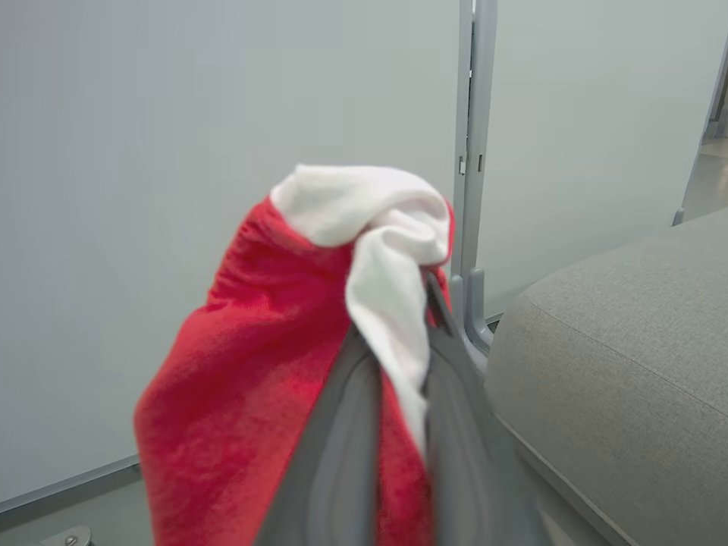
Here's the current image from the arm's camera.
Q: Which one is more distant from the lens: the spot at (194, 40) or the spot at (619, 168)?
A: the spot at (619, 168)
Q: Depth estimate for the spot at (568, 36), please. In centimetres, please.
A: approximately 70.9 cm
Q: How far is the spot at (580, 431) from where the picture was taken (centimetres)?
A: approximately 46.3 cm
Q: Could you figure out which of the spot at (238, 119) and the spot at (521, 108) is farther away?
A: the spot at (521, 108)
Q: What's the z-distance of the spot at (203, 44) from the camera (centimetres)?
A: approximately 46.8 cm
